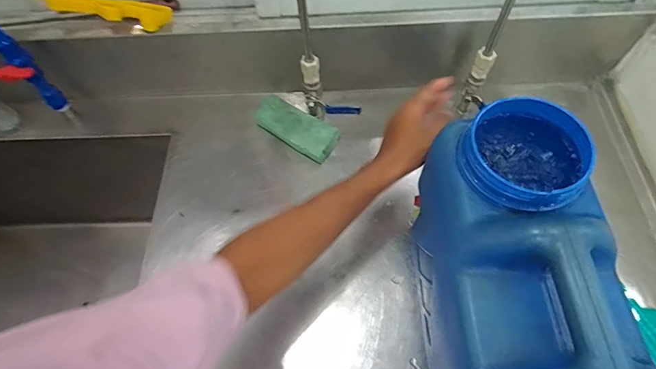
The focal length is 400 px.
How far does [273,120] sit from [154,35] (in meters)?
0.229

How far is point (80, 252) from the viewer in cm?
108.0

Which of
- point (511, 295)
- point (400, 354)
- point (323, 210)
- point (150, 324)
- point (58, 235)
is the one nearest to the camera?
point (150, 324)

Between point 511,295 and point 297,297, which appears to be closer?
point 511,295

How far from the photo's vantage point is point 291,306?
57.4 centimetres

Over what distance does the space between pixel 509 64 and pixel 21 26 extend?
85.0 cm

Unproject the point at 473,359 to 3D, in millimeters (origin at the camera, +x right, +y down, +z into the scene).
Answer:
(129, 155, 354)

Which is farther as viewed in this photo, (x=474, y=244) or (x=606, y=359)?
(x=474, y=244)

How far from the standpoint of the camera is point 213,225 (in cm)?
63.0

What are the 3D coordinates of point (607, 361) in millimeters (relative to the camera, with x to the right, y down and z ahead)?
(197, 125, 284)

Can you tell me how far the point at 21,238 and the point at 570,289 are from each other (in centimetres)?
122.6

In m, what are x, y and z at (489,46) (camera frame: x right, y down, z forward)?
(0.238, -0.204, 0.595)

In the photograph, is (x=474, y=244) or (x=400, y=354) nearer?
(x=474, y=244)

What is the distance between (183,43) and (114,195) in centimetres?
60.0

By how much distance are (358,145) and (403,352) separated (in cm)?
36.5

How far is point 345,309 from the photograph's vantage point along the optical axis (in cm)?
56.4

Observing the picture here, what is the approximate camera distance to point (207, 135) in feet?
2.471

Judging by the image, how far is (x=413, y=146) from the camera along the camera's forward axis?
487mm

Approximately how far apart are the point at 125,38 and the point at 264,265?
1.502ft

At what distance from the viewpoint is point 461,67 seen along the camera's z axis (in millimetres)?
704

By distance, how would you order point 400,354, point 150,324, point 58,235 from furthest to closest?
point 58,235 → point 400,354 → point 150,324

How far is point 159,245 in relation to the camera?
2.013 feet

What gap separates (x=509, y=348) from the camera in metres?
0.346
